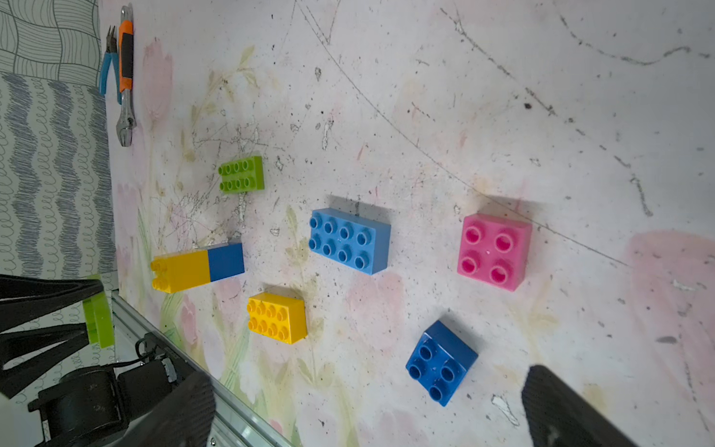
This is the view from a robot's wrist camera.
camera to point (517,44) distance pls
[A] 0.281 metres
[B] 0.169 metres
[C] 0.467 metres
B
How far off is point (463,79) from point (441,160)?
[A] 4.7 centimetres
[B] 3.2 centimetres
A
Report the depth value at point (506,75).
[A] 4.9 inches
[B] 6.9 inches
B
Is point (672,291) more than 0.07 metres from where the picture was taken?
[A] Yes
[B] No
A
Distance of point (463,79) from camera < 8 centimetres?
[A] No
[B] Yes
A
